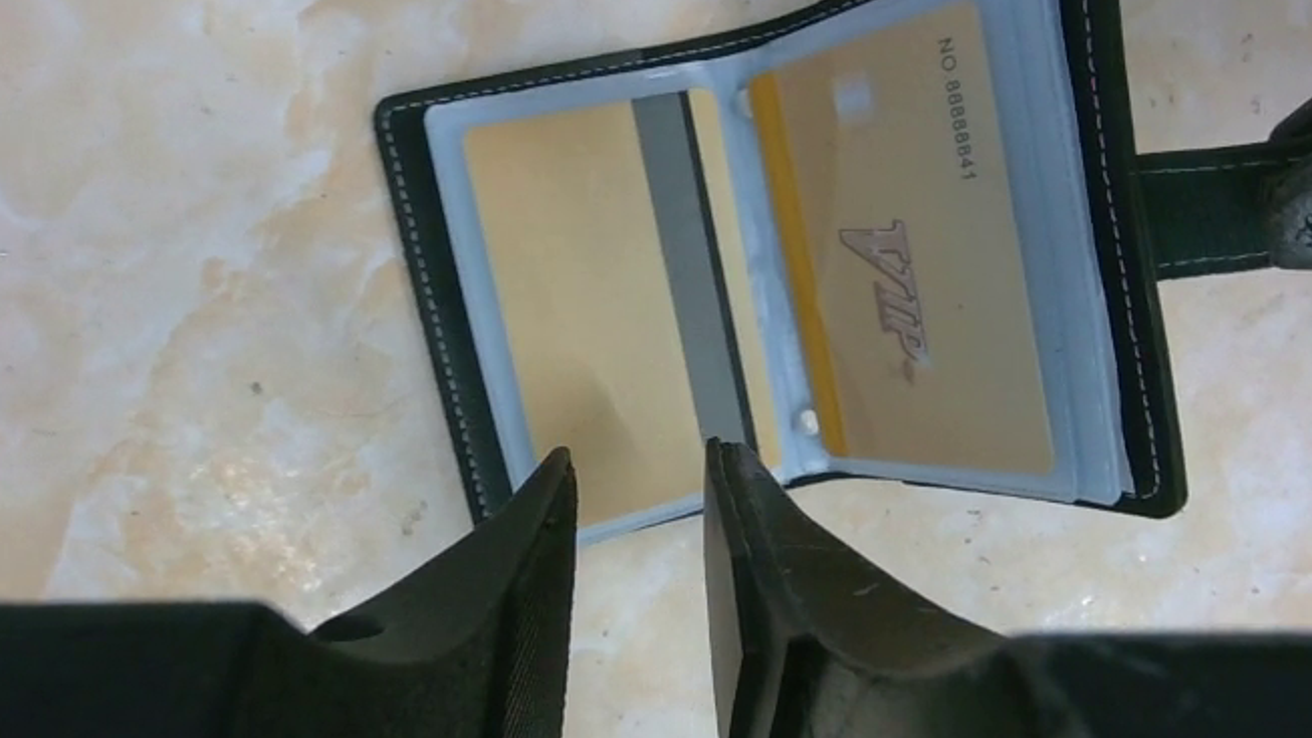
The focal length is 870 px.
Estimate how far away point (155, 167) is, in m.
0.180
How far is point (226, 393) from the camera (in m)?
0.188
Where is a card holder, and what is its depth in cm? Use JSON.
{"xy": [710, 266], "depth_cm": 19.0}
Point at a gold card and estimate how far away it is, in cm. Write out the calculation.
Pixel: (877, 111)
Edge pixels: (862, 37), (935, 465)
Size in the image = √((935 - 862)² + (465 - 37)²) = 434 px
Real size ≈ 8.4 cm
Distance = focal length × real size / size in the image = 870 × 8.4 / 434 = 16.8 cm
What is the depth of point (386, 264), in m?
0.188
